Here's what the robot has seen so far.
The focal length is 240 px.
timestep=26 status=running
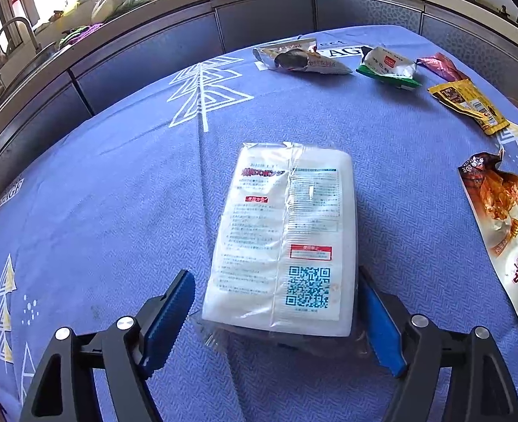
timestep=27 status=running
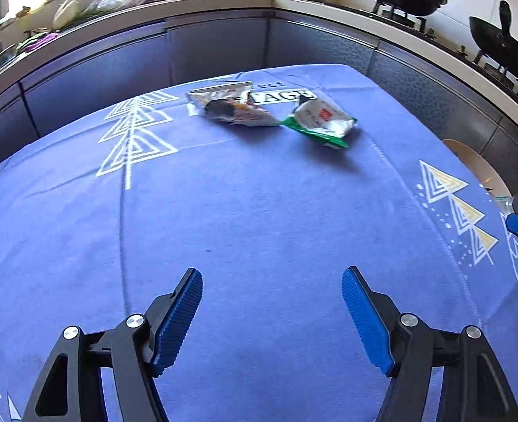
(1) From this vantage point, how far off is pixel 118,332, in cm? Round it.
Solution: 7 cm
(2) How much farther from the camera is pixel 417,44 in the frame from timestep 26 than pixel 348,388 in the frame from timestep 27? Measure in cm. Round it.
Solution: 14 cm
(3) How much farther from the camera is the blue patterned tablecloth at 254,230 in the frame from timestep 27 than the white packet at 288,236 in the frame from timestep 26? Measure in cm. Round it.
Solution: 7 cm
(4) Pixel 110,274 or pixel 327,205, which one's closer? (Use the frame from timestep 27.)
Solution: pixel 110,274
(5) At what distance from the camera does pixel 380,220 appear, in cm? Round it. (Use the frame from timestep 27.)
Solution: 19 cm
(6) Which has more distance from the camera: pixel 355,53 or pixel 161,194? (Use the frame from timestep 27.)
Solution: pixel 355,53
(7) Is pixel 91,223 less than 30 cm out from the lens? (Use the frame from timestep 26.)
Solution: yes
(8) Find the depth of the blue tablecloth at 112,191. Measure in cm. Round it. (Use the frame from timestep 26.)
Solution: 18 cm
